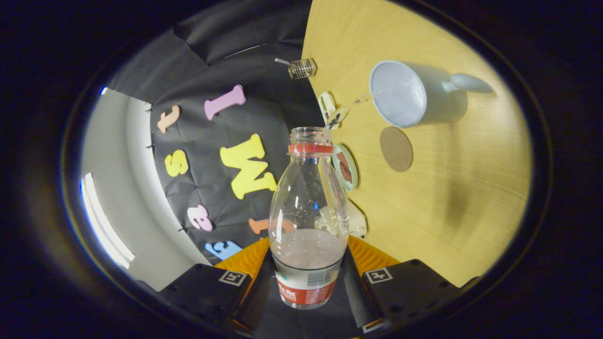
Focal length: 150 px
> Which lies at the greater depth: the spot at (x=184, y=110) or the spot at (x=313, y=234)?
The farther one is the spot at (x=184, y=110).
> How much distance separates the camera from the spot at (x=274, y=144)?
79cm, roughly.
> Estimate how far from the lens the spot at (x=321, y=216) is.
9cm from the camera.
> I need to know which is nearer the camera, the spot at (x=379, y=178) or the spot at (x=279, y=127).
The closer one is the spot at (x=379, y=178).
